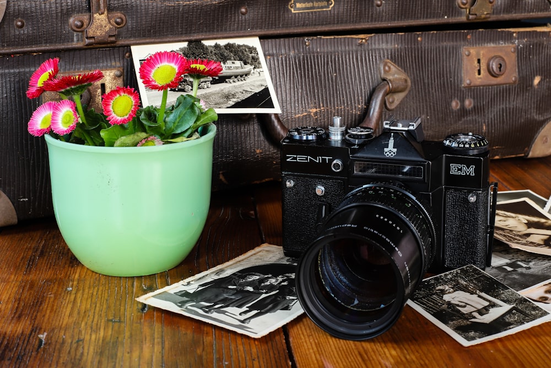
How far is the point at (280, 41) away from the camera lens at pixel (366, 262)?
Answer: 217 mm.
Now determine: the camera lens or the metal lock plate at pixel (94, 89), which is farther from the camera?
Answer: The metal lock plate.
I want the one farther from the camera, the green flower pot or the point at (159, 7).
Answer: The point at (159, 7).
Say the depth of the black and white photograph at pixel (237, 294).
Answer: 577 mm.
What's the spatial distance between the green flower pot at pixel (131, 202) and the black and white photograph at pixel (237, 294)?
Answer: 89 mm.
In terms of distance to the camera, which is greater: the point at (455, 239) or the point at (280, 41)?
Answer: The point at (280, 41).
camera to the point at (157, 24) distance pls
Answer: 673 mm.
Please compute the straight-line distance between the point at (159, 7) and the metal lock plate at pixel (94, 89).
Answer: 77 mm.
